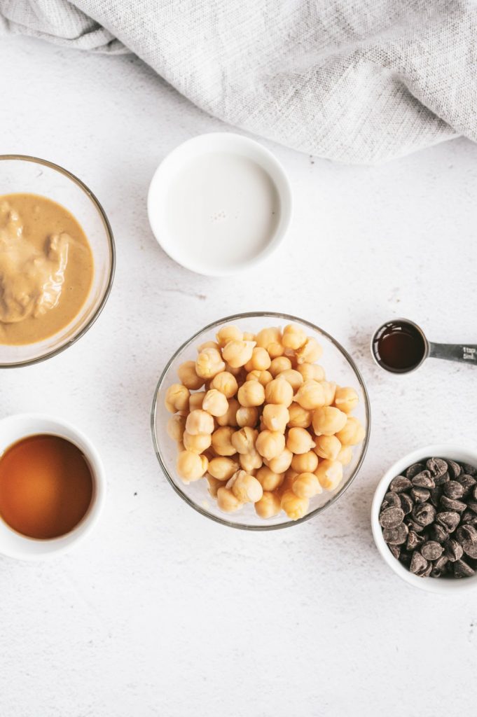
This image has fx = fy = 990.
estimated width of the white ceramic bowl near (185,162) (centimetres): 7.0
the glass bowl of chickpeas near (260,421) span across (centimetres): 10.1
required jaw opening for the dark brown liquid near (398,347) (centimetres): 2.6
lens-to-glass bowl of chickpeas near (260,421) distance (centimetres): 45.0
